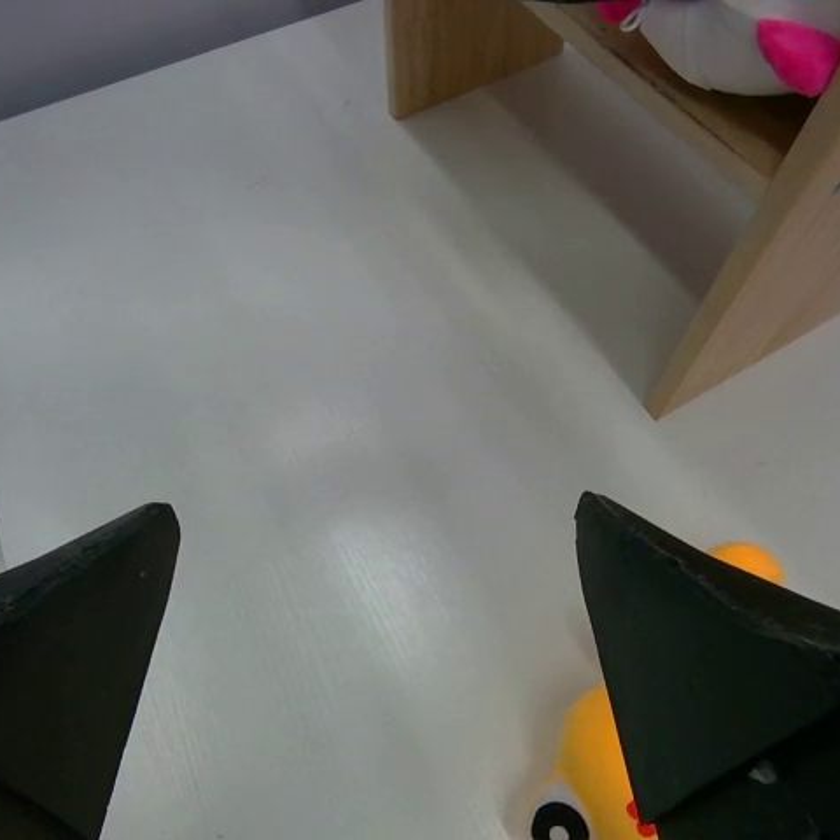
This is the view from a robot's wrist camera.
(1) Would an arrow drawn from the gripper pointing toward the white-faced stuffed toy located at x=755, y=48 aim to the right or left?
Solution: Right
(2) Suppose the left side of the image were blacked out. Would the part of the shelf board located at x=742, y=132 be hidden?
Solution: No
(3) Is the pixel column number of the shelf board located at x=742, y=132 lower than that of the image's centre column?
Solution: No
